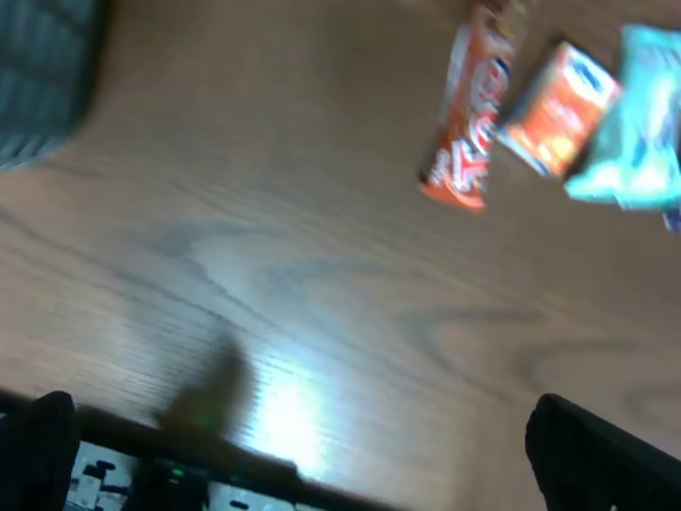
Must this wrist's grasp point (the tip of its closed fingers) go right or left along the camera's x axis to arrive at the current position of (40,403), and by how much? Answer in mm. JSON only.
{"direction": "left", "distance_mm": 46}

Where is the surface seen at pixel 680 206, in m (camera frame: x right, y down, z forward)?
(0.240, -0.035, 0.346)

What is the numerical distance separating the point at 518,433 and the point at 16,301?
43.3 cm

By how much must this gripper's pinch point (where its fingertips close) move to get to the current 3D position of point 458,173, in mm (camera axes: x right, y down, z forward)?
(93, -92, 242)

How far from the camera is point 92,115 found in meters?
0.335

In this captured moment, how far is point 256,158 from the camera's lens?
35.0 cm

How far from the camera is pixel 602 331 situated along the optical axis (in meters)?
0.391

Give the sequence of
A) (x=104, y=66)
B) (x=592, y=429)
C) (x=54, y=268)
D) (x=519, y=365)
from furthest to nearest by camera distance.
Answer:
(x=519, y=365), (x=54, y=268), (x=104, y=66), (x=592, y=429)

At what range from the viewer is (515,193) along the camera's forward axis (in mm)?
368

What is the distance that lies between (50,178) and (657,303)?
0.493 m

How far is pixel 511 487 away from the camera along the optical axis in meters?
0.409

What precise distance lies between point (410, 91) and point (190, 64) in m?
0.166

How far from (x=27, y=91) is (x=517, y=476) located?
1.514 ft

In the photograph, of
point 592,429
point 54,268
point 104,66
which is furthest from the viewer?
point 54,268

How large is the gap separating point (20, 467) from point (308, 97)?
0.315m

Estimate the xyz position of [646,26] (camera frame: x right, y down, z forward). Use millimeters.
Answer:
(223, -168, 355)

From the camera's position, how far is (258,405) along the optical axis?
38.2cm

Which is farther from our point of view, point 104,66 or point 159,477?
point 159,477

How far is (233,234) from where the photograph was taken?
1.176 ft

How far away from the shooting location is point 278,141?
34.9 centimetres

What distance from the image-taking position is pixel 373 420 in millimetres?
391

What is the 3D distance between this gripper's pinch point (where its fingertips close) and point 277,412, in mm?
309

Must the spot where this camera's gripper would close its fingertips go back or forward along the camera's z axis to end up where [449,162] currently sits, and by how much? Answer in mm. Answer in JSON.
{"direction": "forward", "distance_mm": 240}

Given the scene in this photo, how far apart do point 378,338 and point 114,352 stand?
0.717ft

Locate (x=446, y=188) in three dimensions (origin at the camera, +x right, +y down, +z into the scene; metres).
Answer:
(0.076, -0.049, 0.342)

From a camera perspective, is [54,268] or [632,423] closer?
[54,268]

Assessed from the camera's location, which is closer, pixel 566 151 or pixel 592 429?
pixel 592 429
